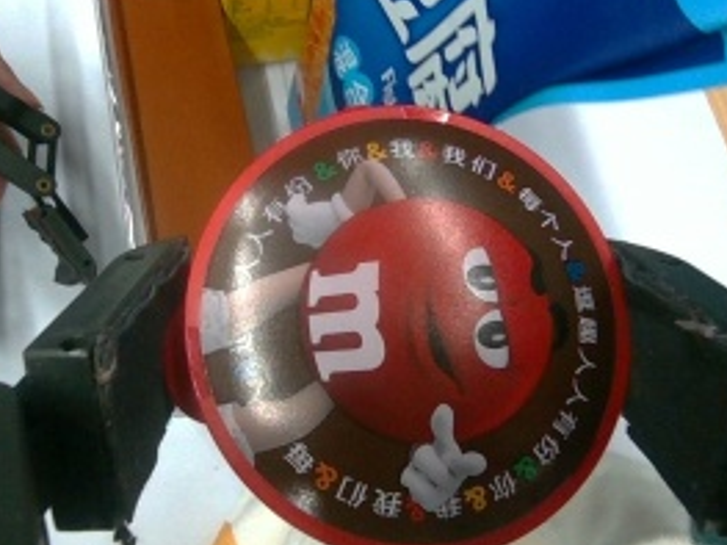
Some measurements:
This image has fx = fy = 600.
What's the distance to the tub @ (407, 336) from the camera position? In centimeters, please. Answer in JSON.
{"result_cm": 8.7}
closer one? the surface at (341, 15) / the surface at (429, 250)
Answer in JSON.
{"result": "surface at (429, 250)"}
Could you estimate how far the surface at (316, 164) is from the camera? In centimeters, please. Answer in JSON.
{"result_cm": 8.6}
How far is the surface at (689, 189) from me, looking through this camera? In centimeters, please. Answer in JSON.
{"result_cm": 35.7}
